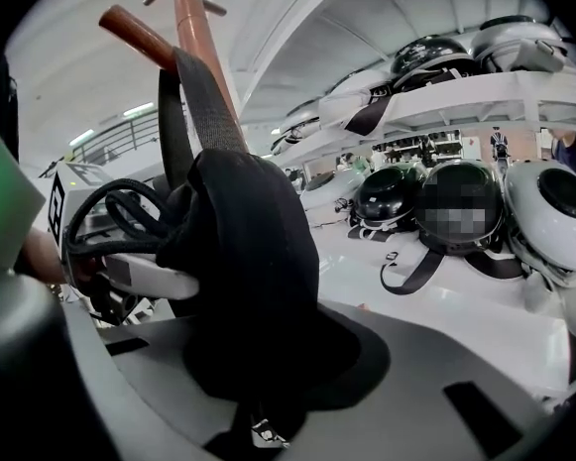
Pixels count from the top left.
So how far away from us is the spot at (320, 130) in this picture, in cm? About 43.5 cm.
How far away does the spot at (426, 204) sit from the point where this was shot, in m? Somewhere near 0.369 m.
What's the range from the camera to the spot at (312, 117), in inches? 24.6 in from the camera.
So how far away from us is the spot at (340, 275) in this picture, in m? Close to 0.522 m.
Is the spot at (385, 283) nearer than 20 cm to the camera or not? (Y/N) N
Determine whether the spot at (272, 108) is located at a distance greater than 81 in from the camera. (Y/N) N
